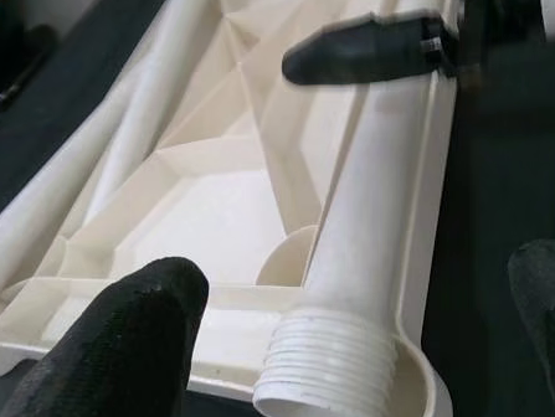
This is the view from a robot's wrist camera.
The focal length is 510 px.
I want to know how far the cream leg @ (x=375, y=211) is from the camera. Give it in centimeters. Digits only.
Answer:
22.5
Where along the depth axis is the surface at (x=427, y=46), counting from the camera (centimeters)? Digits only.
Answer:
17.4
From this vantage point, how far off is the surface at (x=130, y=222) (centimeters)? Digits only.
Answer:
41.4
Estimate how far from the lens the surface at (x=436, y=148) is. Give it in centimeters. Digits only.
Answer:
25.1
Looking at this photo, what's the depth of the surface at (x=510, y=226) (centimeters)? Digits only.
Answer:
25.1
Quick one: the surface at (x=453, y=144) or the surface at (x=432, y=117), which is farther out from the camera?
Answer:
surface at (x=453, y=144)
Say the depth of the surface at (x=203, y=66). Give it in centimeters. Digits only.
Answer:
48.5
